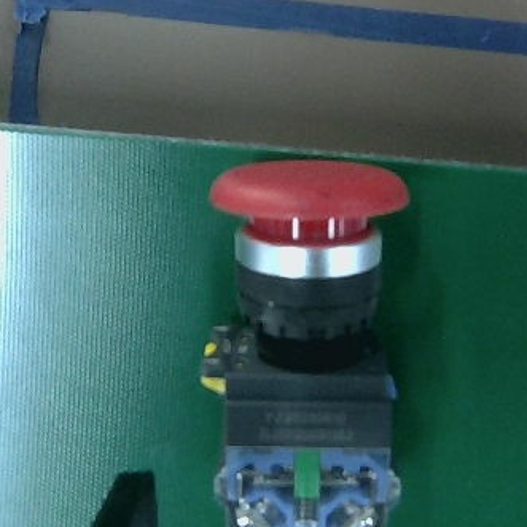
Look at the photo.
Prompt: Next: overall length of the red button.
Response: 4.3 cm

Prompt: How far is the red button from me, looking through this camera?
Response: 14.9 cm

